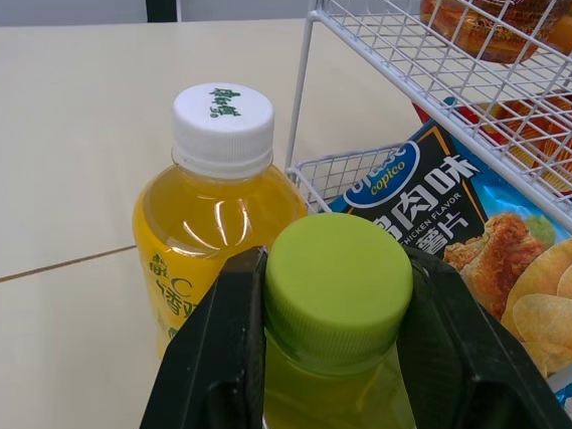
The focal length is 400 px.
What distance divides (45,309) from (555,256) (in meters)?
0.25

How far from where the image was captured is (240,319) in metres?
0.07

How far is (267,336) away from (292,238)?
2.2 cm

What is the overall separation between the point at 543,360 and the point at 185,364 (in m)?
0.17

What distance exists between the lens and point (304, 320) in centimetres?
7.4

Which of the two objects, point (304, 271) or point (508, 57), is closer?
point (304, 271)

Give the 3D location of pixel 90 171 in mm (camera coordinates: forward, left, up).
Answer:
(295, 145, 32)

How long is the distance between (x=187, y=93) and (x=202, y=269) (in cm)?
5.2

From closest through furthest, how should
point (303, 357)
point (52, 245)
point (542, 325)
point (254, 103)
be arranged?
point (303, 357) < point (254, 103) < point (542, 325) < point (52, 245)

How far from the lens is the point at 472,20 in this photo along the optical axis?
0.17 metres

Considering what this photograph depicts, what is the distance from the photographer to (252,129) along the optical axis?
10.9 centimetres

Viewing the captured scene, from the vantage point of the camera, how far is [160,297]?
0.14m

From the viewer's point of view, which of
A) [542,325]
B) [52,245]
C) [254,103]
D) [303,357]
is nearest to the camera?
[303,357]

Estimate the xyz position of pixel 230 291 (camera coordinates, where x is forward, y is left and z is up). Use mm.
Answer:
(74, 10, -15)

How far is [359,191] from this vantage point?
9.37 inches

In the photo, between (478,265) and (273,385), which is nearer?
(273,385)

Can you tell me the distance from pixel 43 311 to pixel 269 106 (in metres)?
0.18

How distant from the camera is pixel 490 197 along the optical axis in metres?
0.18

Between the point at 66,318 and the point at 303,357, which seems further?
the point at 66,318

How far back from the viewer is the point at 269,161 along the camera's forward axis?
0.399 feet

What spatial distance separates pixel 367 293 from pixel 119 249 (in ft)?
0.69

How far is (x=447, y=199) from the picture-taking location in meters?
0.20

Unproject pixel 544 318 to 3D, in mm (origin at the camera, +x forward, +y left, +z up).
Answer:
(164, -110, -45)
